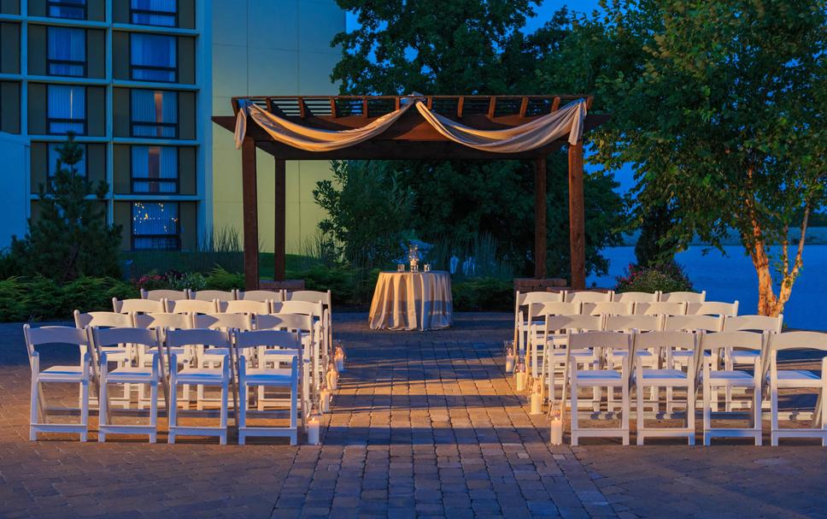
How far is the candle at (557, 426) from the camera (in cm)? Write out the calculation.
Opposite edges: (556, 411), (556, 445)
Real size ≈ 24.5 cm
Apparent size = 445 − 411 = 34 px
Focal length ≈ 990 px
Depth = focal length × real size / apparent size = 990 × 24.5 / 34 = 713.4 cm
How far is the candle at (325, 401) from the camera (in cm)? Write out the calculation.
Opposite edges: (325, 387), (325, 413)
Real size ≈ 21.6 cm
Apparent size = 413 − 387 = 26 px
Depth = focal length × real size / apparent size = 990 × 21.6 / 26 = 822.5 cm
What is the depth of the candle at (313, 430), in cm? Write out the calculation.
Opposite edges: (314, 415), (313, 445)
Real size ≈ 21.0 cm
Apparent size = √((314 − 313)² + (445 − 415)²) = 30 px
Depth = focal length × real size / apparent size = 990 × 21.0 / 30 = 693.0 cm
